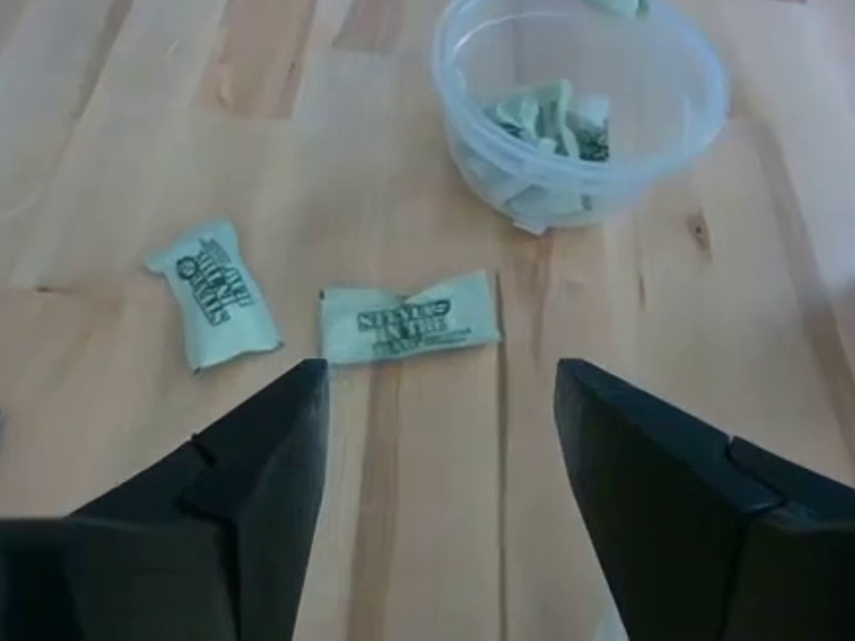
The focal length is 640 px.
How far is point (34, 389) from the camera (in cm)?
20.4
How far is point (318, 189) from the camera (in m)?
0.254
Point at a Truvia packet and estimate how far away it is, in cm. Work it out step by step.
Position in the image: (228, 324)
Opposite edges: (181, 311), (253, 280)
Span in the image = sqrt((253 - 181)^2 + (311 - 280)^2) = 78 px
True span: about 2.6 cm
Distance from the camera = focal length * true span / span in the image = 640 * 2.6 / 78 = 21.3 cm
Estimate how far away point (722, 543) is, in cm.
6.3
